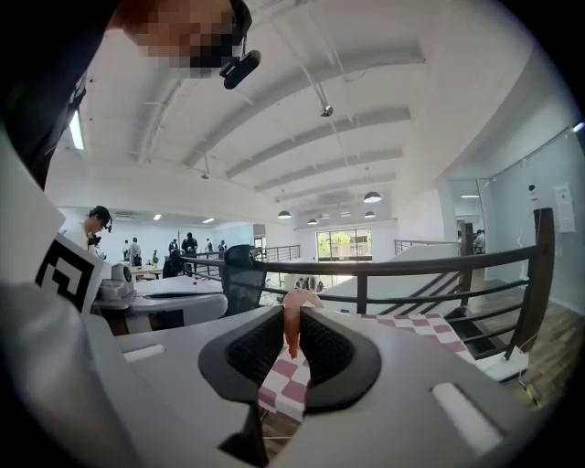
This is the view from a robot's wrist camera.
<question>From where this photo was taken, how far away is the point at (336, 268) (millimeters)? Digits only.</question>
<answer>818</answer>
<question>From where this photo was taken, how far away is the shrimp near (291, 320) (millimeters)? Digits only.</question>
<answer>98</answer>
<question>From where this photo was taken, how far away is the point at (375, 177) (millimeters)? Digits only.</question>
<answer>4380</answer>
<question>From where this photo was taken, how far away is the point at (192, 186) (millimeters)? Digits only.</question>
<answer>3514</answer>
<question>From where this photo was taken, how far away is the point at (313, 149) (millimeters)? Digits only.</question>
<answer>3432</answer>
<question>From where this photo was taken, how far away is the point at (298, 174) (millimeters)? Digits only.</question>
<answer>4627</answer>
